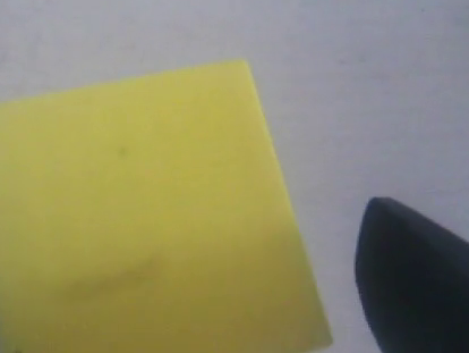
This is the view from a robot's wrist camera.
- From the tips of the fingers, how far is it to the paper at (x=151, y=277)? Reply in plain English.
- It's 0.7 inches.
